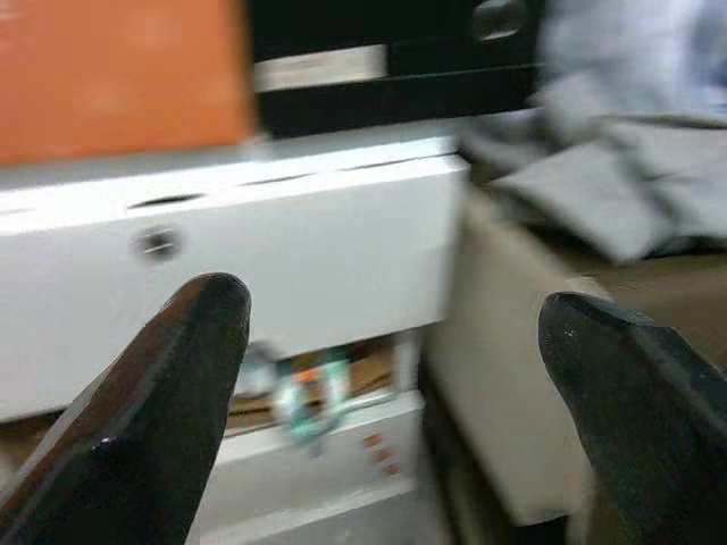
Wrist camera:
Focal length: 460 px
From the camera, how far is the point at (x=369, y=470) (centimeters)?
around 55.1 cm
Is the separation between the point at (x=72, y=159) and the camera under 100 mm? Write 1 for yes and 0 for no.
0
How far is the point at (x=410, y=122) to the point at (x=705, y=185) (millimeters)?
around 174 mm
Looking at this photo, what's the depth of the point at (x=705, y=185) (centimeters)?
around 24.9 cm
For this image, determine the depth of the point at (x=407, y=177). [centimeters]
around 32.3 cm
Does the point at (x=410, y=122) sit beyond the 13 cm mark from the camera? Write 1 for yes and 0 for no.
1
